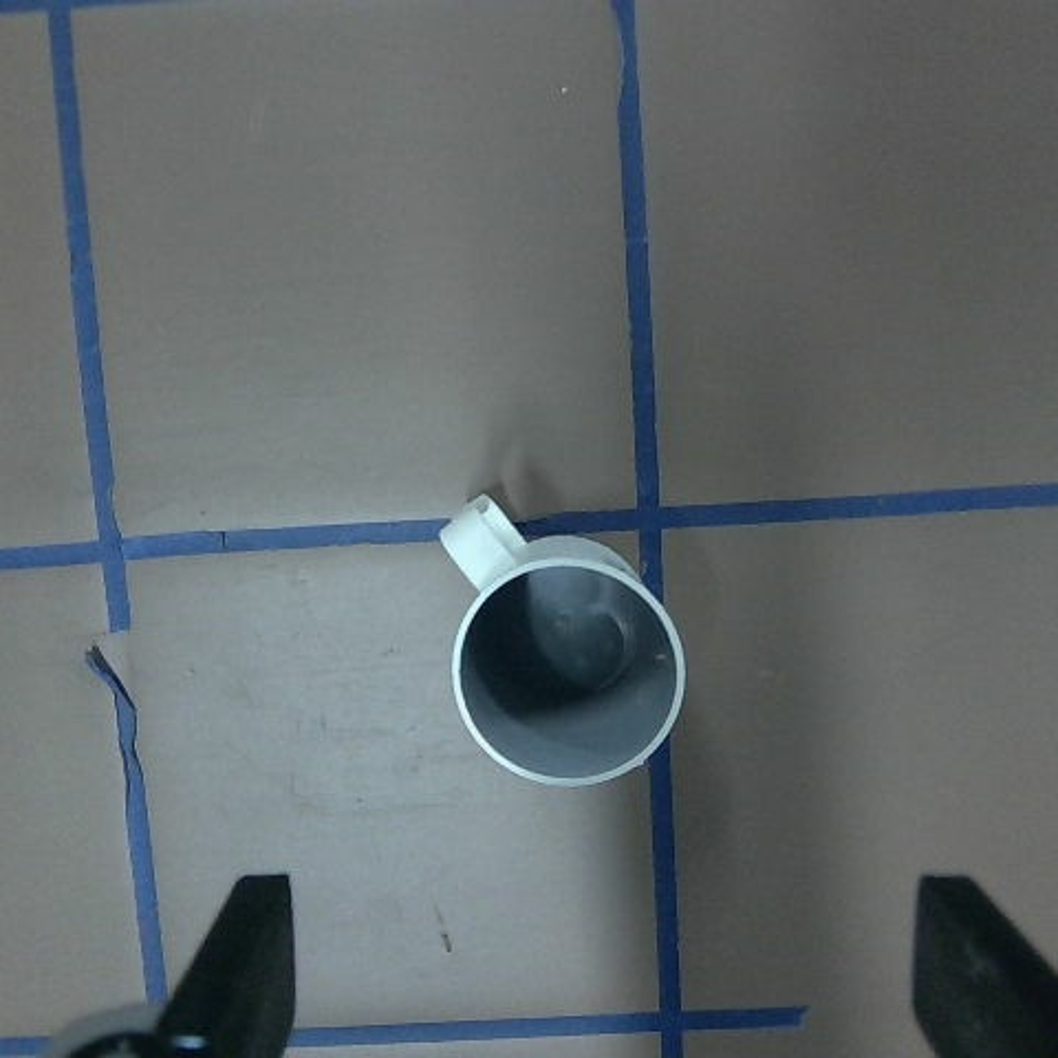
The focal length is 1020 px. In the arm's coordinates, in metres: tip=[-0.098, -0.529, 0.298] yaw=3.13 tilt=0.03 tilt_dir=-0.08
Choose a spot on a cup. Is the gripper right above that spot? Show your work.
Cup: at (567, 651)
Where the gripper would land: (562, 592)
Error right in the image ≈ 0.002 m
Error up in the image ≈ -0.027 m
Image right, in the arm's axes = (cos(yaw), sin(yaw)) = (cos(3.13), sin(3.13)) = (-1.000, 0.012)
Image up, in the arm's axes = (-sin(yaw), cos(yaw)) = (-0.012, -1.000)
Move = error right × image right + error up × image up = 0.002 × (-1.000, 0.012) + (-0.027) × (-0.012, -1.000) = (-0.002, 0.027) m
Goal = tip + move = (-0.098, -0.529) + (-0.002, 0.027) = (-0.100, -0.502) m
Distance to move = √((-0.002)² + 0.027²) = 0.027 m
Lined up (within 0.02 m)? 0.027 ≥ 0.02, so no
